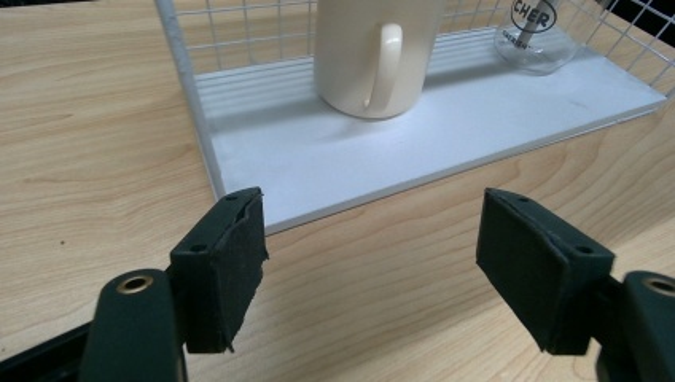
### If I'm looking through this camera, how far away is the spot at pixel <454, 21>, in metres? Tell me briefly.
Around 0.392 m.

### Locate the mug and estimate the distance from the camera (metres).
<379, 54>, 0.182 m

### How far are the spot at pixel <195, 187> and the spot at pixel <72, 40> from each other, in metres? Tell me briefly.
Around 0.213 m, point to point.

